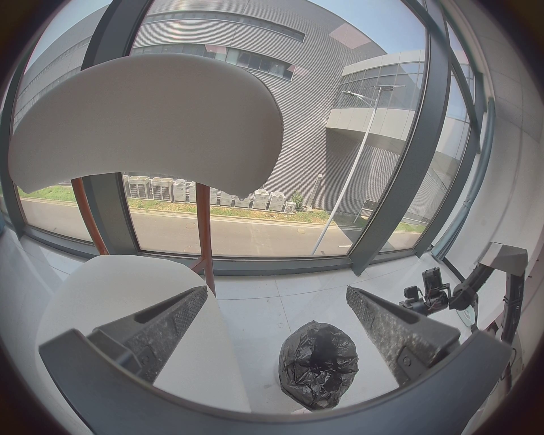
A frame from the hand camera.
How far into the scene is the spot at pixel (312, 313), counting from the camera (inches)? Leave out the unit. 26.3
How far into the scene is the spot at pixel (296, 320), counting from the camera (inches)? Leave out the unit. 24.5
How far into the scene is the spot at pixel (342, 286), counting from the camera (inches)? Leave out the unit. 34.2
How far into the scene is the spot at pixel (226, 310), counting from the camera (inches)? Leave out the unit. 23.0
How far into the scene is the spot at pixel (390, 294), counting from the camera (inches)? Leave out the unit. 33.8
